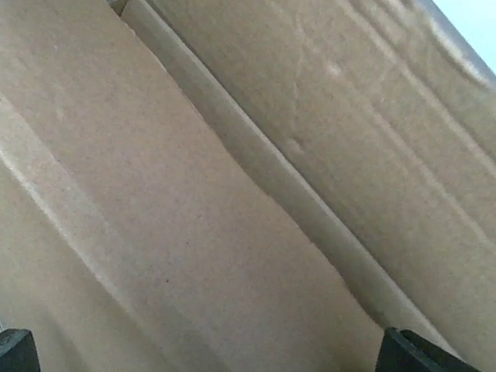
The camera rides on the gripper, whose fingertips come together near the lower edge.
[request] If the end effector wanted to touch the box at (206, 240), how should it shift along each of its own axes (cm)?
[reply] 0.0 left, 2.3 up, 1.1 forward
